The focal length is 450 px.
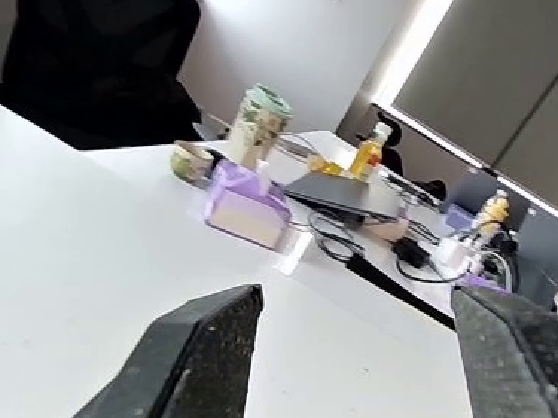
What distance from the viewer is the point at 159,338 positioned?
0.073 meters

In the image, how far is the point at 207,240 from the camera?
558 mm

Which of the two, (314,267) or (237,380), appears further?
(314,267)

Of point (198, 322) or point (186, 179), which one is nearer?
point (198, 322)

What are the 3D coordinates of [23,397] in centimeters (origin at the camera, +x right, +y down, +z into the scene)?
(-14.3, 10.8, 26.8)

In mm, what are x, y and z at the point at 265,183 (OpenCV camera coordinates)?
(-16, -32, 617)

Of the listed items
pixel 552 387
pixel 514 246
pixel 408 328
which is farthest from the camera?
pixel 514 246

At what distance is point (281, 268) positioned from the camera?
0.584 meters

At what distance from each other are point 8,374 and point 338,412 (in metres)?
0.240

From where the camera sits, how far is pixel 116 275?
1.357 feet

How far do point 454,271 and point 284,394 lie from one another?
653 millimetres

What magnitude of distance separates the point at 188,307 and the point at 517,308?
0.059 meters

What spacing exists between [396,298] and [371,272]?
2.28 inches

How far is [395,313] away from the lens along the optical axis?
62.9 centimetres

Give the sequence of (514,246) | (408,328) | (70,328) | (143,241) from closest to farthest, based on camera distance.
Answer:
(70,328)
(143,241)
(408,328)
(514,246)

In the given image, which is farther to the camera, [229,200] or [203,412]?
[229,200]

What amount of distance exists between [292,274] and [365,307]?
114 mm

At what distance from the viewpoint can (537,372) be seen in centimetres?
5.5

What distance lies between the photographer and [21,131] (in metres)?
0.586

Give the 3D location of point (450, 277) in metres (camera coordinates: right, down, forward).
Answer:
(0.351, 0.139, 0.882)

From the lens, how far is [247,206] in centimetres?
59.5

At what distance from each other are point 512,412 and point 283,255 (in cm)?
56.5

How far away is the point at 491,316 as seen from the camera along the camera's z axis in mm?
70
